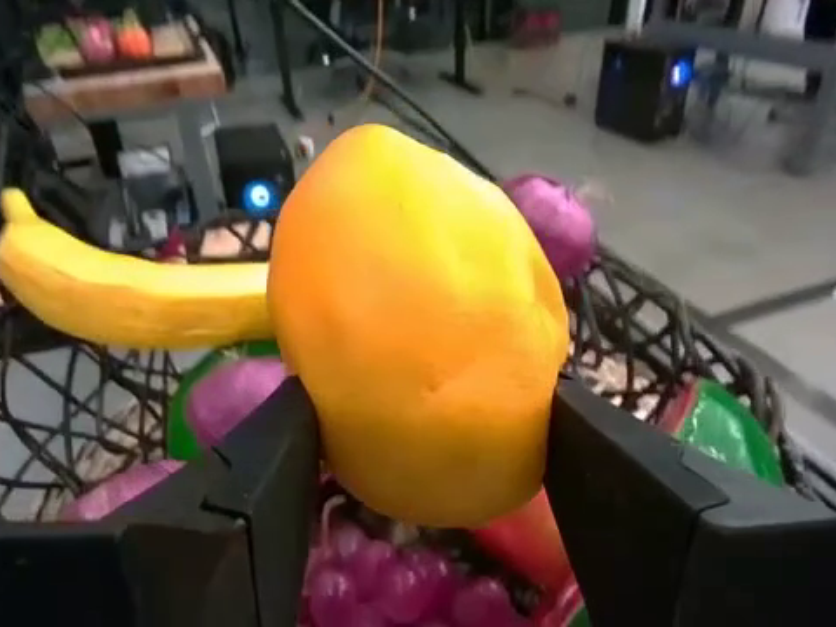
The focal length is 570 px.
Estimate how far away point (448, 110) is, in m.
3.532
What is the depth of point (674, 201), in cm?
231.7
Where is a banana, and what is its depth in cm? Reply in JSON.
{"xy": [126, 302], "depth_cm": 23.2}
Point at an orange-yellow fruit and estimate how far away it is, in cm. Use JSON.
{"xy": [417, 307], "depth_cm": 8.3}
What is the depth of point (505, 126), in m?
3.234
